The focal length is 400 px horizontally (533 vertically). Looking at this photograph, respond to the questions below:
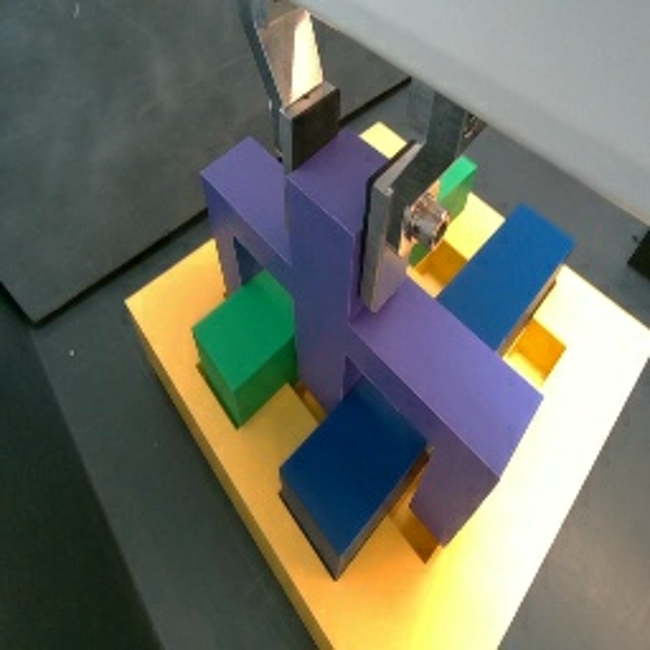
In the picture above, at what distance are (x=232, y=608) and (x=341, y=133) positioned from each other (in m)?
0.187

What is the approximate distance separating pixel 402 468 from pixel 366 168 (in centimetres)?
9.3

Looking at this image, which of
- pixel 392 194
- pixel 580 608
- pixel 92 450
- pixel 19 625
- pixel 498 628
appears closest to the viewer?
pixel 392 194

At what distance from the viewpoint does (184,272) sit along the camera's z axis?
25.2cm

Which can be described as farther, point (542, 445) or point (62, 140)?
point (62, 140)

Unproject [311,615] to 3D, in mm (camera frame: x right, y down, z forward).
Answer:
(-3, 94, 171)

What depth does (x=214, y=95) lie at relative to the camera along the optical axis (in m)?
0.349

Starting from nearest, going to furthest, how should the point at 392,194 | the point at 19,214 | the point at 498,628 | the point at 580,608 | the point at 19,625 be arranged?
the point at 392,194, the point at 19,625, the point at 498,628, the point at 580,608, the point at 19,214

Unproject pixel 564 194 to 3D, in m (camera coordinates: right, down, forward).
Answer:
(0.242, -0.098, 0.386)

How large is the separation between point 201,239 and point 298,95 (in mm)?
234

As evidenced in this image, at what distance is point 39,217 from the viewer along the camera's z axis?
0.943ft

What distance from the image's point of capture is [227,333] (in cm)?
20.0

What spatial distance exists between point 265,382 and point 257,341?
1.6 cm

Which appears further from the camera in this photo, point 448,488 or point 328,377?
point 328,377

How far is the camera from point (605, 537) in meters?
0.233

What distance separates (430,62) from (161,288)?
211 mm

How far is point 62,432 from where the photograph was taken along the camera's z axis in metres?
0.249

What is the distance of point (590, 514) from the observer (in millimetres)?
239

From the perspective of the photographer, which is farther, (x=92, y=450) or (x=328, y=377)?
(x=92, y=450)

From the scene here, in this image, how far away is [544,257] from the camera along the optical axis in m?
0.228

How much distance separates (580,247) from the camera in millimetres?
350

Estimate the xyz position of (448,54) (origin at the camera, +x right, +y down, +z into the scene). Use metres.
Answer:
(0.022, -0.035, 0.068)

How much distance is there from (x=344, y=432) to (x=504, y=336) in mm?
92
